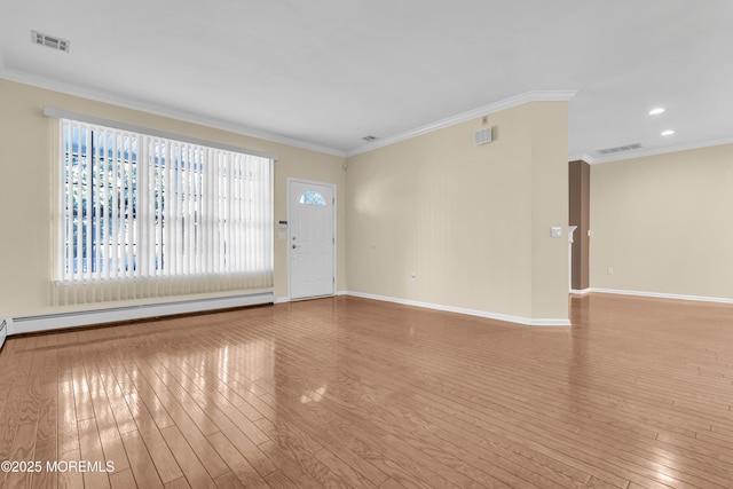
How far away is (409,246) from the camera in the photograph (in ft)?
19.8

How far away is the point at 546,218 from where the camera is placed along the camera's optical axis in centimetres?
439

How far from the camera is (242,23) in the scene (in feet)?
9.73

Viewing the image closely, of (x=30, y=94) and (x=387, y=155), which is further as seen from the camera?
(x=387, y=155)

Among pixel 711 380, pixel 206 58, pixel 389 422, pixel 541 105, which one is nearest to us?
pixel 389 422

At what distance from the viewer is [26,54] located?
3.47 metres

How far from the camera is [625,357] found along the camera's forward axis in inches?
125

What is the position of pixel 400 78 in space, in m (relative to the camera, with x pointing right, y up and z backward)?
(0.40, 1.97, -3.97)

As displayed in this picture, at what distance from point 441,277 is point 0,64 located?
606 cm

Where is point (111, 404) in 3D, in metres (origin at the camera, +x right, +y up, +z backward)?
(-1.69, -1.07, -2.23)

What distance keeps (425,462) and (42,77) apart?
18.5 ft

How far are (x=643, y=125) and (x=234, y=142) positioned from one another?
677 centimetres

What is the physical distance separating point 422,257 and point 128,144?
15.3ft

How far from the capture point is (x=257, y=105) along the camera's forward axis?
15.7 feet

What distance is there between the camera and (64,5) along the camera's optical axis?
274 centimetres

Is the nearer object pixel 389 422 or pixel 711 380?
pixel 389 422

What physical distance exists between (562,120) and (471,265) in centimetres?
226

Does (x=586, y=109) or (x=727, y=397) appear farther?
(x=586, y=109)

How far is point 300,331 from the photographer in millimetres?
4184

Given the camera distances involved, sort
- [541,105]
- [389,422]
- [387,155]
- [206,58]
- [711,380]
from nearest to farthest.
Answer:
[389,422] → [711,380] → [206,58] → [541,105] → [387,155]

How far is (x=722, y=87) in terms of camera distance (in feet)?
13.7

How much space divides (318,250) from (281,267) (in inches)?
35.7

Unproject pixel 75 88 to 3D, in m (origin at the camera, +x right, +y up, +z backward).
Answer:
(-3.63, 1.94, -4.18)
